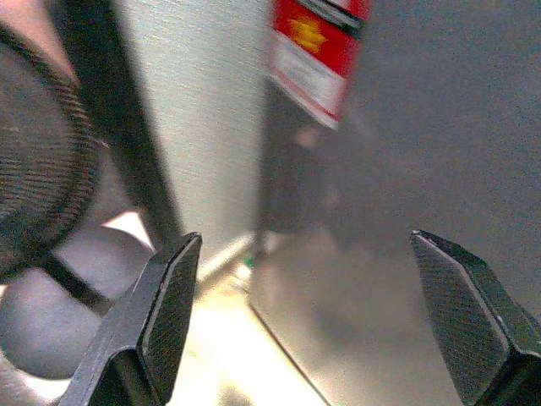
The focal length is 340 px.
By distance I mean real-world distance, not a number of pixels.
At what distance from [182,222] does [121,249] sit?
0.235 metres

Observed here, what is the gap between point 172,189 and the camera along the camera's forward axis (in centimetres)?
52.1

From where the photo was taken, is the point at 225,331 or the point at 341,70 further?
the point at 225,331

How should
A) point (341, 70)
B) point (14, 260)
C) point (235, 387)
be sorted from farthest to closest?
point (235, 387)
point (14, 260)
point (341, 70)

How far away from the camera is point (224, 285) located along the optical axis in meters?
0.818

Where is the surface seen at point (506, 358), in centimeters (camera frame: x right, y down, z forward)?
(4.6, 3.1, 6.7)

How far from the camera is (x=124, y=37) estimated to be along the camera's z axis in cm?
32.2

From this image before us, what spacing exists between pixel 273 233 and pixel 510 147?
1.124 ft

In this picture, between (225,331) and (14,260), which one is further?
(225,331)

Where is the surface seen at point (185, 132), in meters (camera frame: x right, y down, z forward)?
(-0.114, -0.092, 0.459)

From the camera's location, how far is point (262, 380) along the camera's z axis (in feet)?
2.335

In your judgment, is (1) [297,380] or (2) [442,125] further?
(1) [297,380]

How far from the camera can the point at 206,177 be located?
21.97 inches

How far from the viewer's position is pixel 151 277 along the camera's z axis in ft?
0.275

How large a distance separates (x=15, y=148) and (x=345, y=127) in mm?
420

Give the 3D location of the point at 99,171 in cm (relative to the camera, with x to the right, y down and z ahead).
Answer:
(-25.8, -4.5, 51.5)

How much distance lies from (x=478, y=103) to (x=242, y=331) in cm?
71.4

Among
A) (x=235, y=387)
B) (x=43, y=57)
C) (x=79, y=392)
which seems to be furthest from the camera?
(x=235, y=387)

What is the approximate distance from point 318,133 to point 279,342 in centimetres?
60.3

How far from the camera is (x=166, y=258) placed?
0.092m

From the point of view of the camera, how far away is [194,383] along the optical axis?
2.324 ft

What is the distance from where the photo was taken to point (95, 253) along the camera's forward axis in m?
0.724

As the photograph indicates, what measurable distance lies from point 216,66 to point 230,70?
0.024 m
